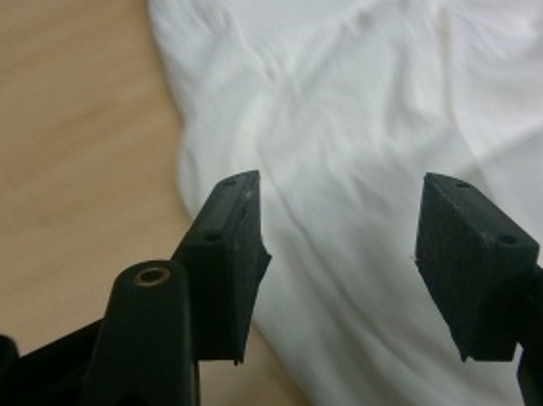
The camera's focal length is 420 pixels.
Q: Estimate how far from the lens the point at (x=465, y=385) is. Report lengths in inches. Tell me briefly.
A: 5.4 in from the camera.
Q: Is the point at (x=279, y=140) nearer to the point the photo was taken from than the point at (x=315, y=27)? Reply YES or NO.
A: YES
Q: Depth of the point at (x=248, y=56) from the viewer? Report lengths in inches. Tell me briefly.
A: Around 9.2 in.
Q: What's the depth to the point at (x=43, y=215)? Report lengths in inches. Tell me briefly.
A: 7.8 in or so.
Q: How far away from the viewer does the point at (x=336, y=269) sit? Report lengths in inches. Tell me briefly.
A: It's about 6.6 in away.
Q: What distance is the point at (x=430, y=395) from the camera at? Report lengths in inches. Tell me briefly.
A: Approximately 5.5 in.
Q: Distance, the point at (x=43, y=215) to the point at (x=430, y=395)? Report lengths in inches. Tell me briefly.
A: Around 7.1 in, point to point.
